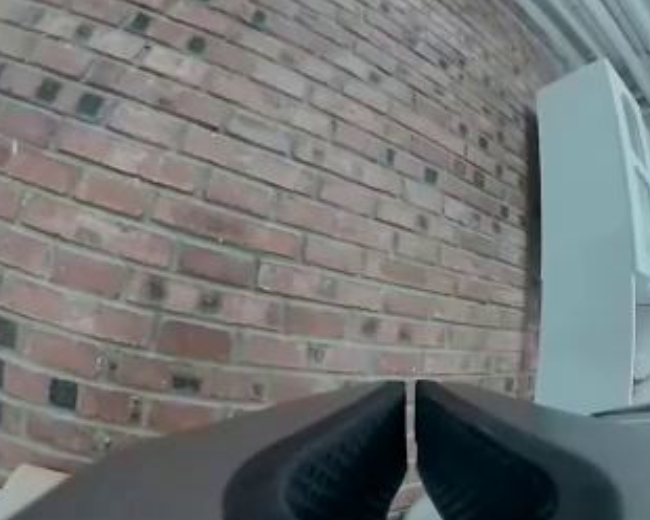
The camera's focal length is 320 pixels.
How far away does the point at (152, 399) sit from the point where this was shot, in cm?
Roughly 46.8 centimetres.
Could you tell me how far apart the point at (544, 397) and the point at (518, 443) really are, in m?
That's roughly 0.873 metres.
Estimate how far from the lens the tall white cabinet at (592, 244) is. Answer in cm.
I'd say 62.4 centimetres.
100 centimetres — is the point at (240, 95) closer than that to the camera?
yes
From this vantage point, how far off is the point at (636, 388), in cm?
It's 85.1 centimetres away.
